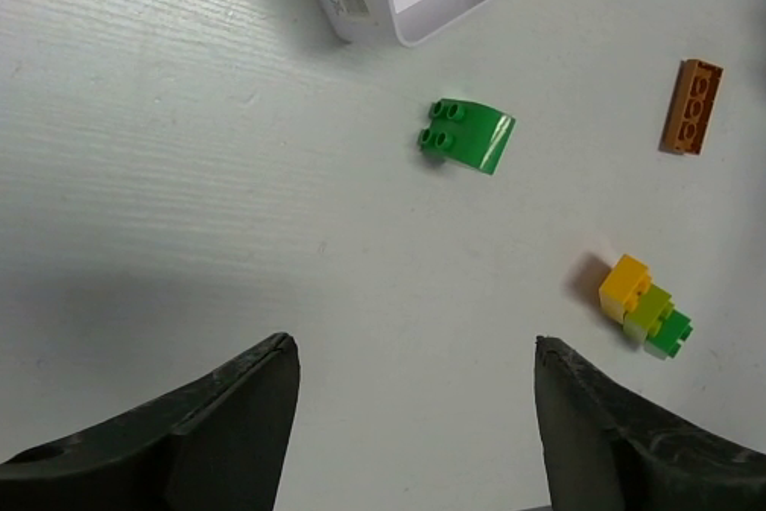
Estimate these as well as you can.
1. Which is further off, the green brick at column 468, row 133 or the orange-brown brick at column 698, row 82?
The orange-brown brick.
